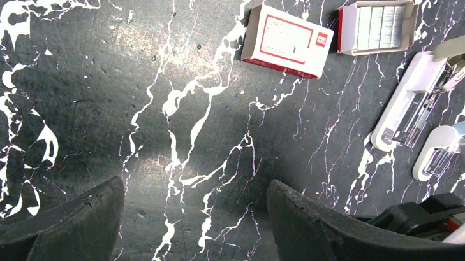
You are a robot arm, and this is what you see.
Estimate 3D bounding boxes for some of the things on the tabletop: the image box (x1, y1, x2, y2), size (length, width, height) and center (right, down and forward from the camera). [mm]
red and white box: [241, 4, 334, 78]; [69, 40, 16]; [40, -65, 226] mm
red and white box: [337, 0, 418, 56]; [86, 43, 23]; [124, -89, 260] mm

